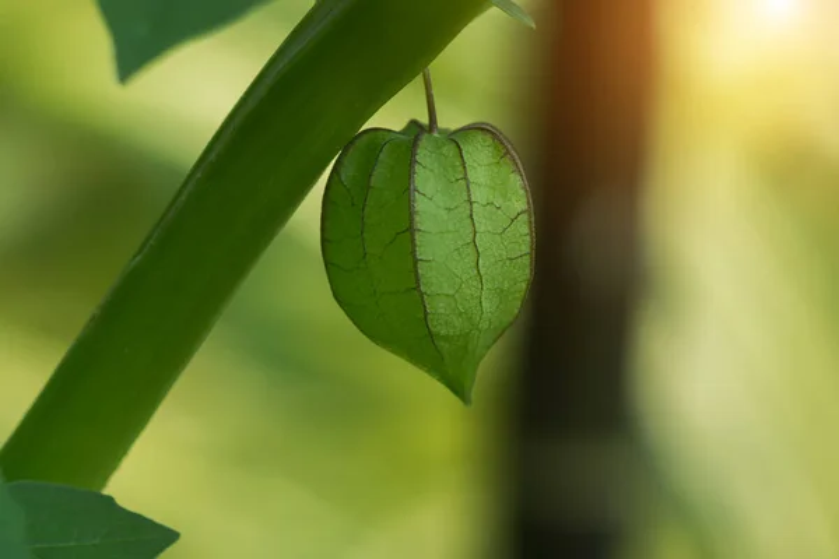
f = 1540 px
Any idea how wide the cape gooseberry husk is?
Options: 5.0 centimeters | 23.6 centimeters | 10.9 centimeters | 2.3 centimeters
2.3 centimeters
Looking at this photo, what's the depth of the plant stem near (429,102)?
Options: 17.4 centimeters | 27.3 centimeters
17.4 centimeters
